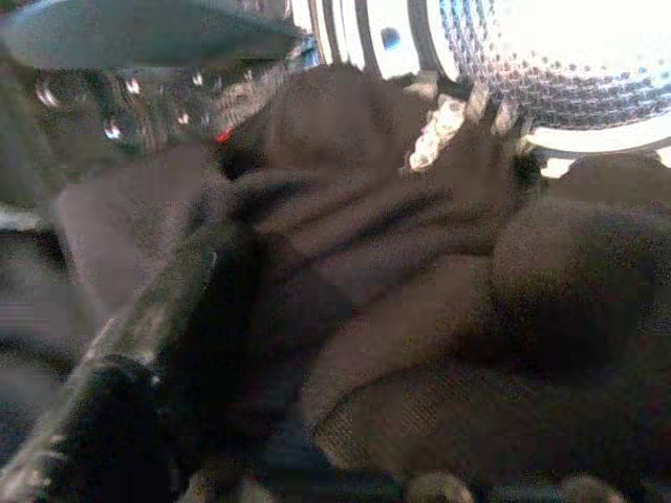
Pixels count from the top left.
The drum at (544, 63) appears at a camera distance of 18 inches.
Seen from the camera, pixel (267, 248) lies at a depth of 4 inches.
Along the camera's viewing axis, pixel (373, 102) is 5 inches out.
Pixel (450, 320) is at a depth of 3 inches.
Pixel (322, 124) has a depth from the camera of 5 inches.
